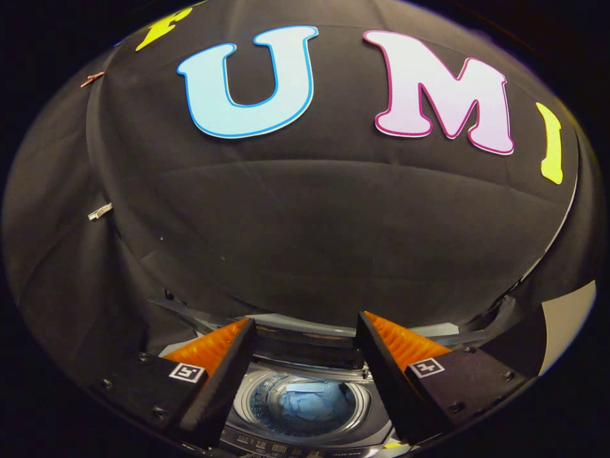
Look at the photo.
Find which of pixel x=331, y=159 and pixel x=307, y=311 lies farther from the camera.
Pixel x=307, y=311

I want to know how far pixel x=276, y=300 is from the camera. Give it in metres.
0.70 m

What distance separates pixel x=381, y=215 from the camera? Give it in metres.
0.43 m

What's the distance between pixel x=307, y=311 and pixel x=176, y=163? Give it in metres.
0.69 m

How far into the scene is pixel x=176, y=163, counting from the camera? Give it in metres.
0.42 m

Tell me the distance from the viewpoint to pixel x=178, y=272. Give it in metres.
0.73 m

I need the actual distance from pixel x=331, y=159 to pixel x=381, y=215, not the on-screen one. Give it in metres.
0.17 m

Estimate depth: pixel x=163, y=118. Give it in metres.
0.34 m

